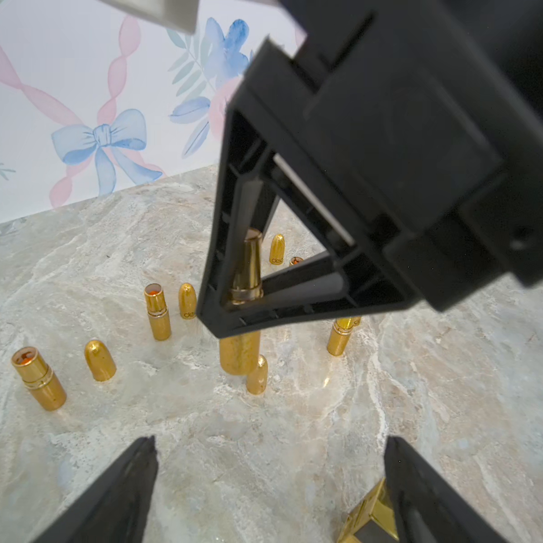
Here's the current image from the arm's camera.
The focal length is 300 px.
Give the straight-line distance between the gold tube seen at 40,379 and the tool tip. Give it in inches.
8.7
